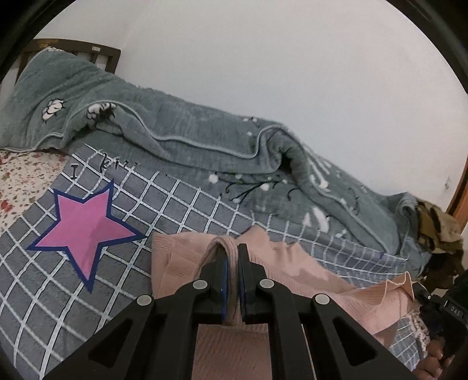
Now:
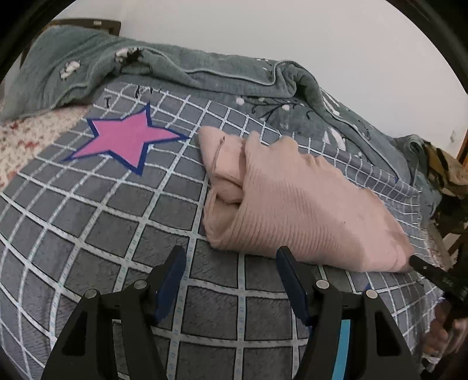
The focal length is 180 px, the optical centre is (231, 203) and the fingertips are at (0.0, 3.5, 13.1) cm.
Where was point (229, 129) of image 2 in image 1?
[194, 218]
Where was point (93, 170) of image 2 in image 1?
[52, 274]
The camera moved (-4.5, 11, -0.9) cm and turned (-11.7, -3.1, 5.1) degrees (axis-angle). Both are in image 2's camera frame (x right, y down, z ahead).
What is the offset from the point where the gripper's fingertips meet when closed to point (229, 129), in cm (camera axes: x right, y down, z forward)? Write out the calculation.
Match in image 1: (194, 218)
Lens distortion: too large to triangulate
Depth ≈ 32.8 cm
Right of the camera ≈ -0.3 cm
Down from the camera ≈ -14.4 cm
From the fingertips = (right, down, depth) - fingertips = (-0.3, -14.4, 32.8) - (0.0, 3.5, 13.1) = (-0.3, -17.9, 19.7) cm
Is that point where the fingertips would close? no
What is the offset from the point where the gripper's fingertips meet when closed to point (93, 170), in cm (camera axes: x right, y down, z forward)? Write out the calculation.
Match in image 1: (52, 274)
Lens distortion: too large to triangulate
Depth ≈ 15.1 cm
Right of the camera ≈ -14.9 cm
Down from the camera ≈ -3.5 cm
From the fingertips = (right, down, depth) - fingertips = (-14.9, -3.5, 15.1) - (0.0, 3.5, 13.1) = (-14.9, -7.0, 2.0) cm
Is that point where the fingertips would close? no
